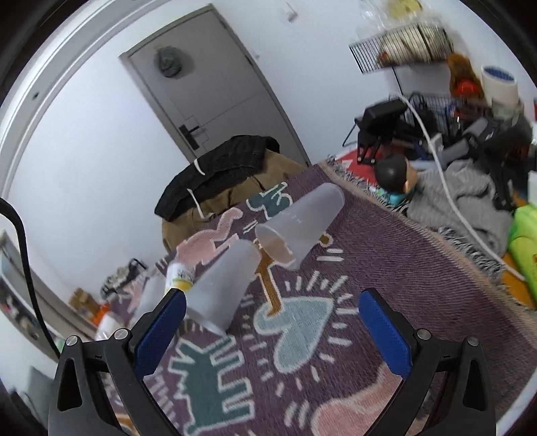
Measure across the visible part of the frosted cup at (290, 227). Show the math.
Real size ≈ 14.9 cm
Endpoints: (270, 256), (323, 183)
Size in the image = √((323 − 270)² + (256 − 183)²) = 90 px
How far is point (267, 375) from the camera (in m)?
0.201
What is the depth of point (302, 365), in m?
0.193
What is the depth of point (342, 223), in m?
0.327
